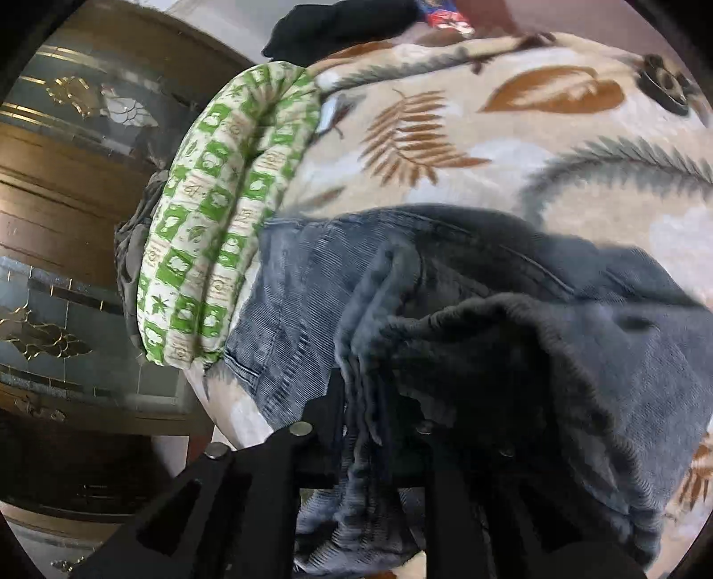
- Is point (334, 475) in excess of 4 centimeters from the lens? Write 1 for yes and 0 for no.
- 1
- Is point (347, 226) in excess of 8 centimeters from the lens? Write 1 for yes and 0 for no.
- 1
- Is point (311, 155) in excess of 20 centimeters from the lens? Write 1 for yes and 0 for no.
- 1
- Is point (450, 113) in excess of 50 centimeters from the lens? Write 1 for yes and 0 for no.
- 0
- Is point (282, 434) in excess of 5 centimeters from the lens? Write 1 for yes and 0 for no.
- 1
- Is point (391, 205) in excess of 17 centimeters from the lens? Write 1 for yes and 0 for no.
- 1
